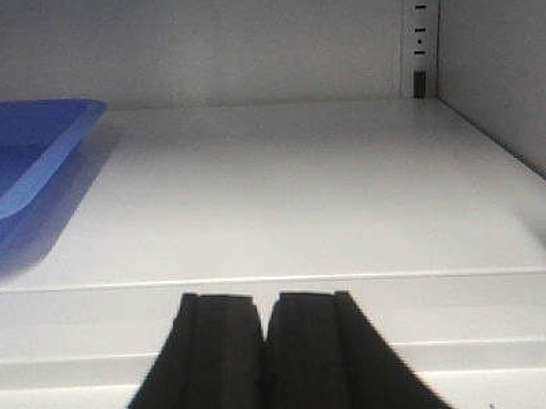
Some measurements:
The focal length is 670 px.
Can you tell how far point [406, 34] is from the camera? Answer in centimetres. Point [406, 34] appears at a camera distance of 58.4 cm.
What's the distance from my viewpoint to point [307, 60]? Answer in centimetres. The range from the camera to point [307, 60] is 59.5 cm.
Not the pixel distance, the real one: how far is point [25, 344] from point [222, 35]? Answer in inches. In the real scene, point [25, 344] and point [222, 35] are separated by 16.1 in, point to point.
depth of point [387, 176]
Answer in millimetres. Looking through the camera, point [387, 176] is about 393 mm away.
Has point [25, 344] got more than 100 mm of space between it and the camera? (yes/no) yes
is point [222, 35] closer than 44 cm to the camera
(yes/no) no
